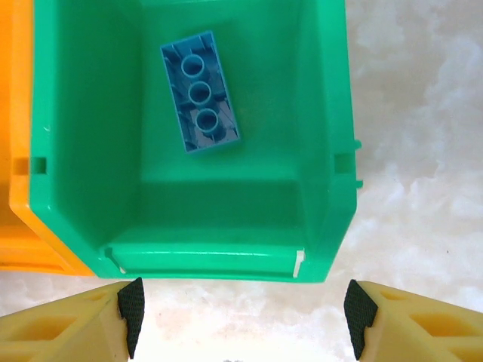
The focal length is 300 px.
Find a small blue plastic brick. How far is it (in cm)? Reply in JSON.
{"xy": [200, 94], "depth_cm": 16.9}
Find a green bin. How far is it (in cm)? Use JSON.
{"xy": [259, 207], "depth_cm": 18.2}
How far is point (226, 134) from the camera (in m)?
0.171
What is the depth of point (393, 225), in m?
0.176
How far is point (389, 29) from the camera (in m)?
0.179
